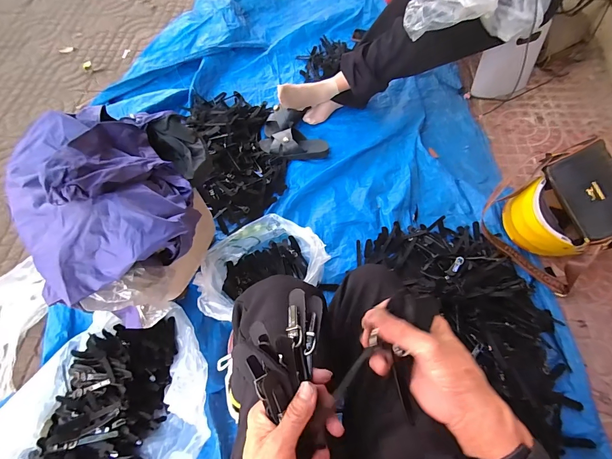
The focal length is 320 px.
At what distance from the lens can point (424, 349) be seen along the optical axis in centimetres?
27.6

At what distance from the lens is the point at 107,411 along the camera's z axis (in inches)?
25.40

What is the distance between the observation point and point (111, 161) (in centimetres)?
57.3

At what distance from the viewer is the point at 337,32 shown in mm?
1386

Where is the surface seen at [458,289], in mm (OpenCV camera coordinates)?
(351, 137, 742)

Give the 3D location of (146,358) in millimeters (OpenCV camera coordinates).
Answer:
(-359, 290, 726)

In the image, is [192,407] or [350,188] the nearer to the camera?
[192,407]

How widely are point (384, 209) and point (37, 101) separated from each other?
1.414 metres

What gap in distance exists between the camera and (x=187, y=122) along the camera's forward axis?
41.40 inches

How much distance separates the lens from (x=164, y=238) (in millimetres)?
547

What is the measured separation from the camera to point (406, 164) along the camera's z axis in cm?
101.3

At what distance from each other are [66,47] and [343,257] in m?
1.590

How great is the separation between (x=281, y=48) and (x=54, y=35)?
1.098m

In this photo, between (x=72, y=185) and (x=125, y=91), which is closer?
(x=72, y=185)

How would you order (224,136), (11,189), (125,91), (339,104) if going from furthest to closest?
(125,91) → (339,104) → (224,136) → (11,189)

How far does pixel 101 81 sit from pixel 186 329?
117.0 centimetres

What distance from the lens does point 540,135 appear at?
1.096 m

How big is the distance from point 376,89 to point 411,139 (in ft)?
0.643

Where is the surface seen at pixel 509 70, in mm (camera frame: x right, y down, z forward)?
(680, -533, 1080)

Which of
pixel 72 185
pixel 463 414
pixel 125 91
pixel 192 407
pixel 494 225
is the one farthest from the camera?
pixel 125 91

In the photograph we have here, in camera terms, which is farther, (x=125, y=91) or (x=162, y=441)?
(x=125, y=91)

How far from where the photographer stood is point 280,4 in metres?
1.500

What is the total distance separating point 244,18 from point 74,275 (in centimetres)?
131.8
